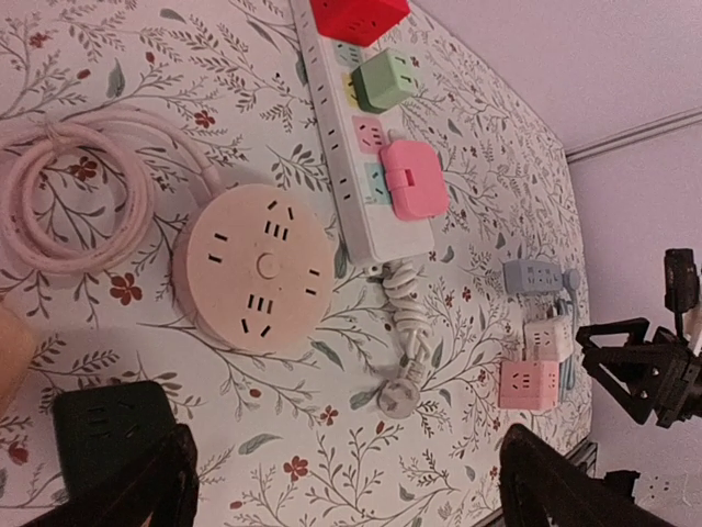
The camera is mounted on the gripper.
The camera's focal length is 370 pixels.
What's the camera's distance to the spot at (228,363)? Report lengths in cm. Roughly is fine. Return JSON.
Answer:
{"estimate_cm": 22}
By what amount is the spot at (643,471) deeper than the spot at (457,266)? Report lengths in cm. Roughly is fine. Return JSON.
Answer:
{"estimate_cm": 20}
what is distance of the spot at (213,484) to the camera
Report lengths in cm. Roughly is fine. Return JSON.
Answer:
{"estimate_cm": 19}
